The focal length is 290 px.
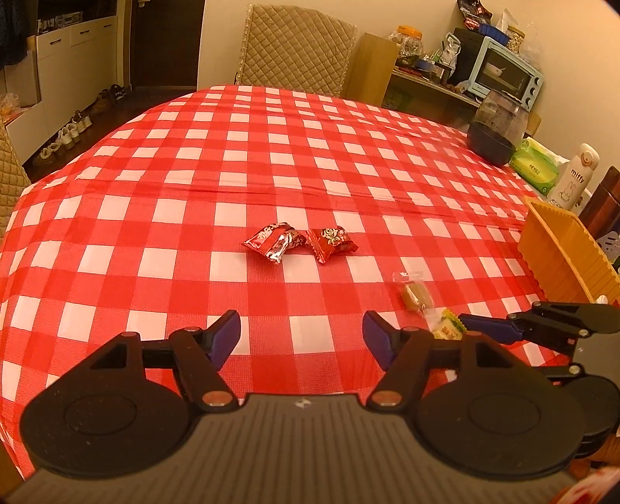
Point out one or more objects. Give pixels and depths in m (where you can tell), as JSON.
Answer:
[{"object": "orange ribbed basket", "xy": [562, 254]}, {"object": "clear-wrapped brown candy", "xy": [414, 294]}, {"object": "checked table", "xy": [194, 162], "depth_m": 0.295}, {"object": "white bottle", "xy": [573, 178]}, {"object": "clear cup", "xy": [492, 136]}, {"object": "green tissue pack", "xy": [537, 164], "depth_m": 0.528}]

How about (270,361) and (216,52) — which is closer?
(270,361)

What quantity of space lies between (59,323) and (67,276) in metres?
0.042

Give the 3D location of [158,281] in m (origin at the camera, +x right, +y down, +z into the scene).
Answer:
(-0.103, 0.026, 0.189)

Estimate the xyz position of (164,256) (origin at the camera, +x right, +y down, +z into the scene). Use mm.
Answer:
(-105, 9, 205)

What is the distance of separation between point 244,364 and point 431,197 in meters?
0.302

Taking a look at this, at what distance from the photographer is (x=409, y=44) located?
0.950 metres

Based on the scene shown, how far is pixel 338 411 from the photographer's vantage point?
56mm

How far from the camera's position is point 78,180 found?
235 millimetres

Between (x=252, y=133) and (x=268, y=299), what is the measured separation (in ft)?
0.847

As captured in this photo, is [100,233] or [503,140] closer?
[100,233]

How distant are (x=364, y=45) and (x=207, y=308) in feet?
4.329

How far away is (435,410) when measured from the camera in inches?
2.04

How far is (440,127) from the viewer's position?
0.607 m

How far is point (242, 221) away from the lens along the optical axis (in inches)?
9.67

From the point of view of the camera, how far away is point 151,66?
224.3cm

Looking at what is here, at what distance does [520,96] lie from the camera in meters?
0.981

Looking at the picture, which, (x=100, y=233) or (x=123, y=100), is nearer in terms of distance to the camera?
(x=100, y=233)
